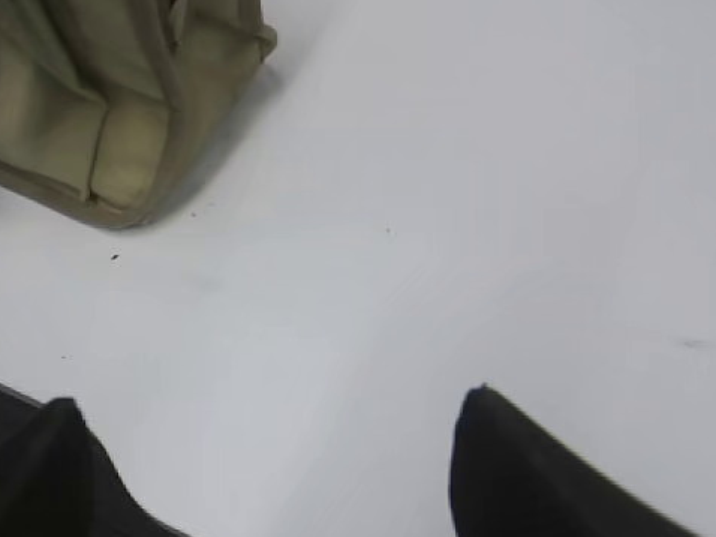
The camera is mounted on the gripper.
Prompt: Straight-line distance, gripper fingertips to the bag at [75, 87], in m? Round it. Digits only.
Response: 0.26

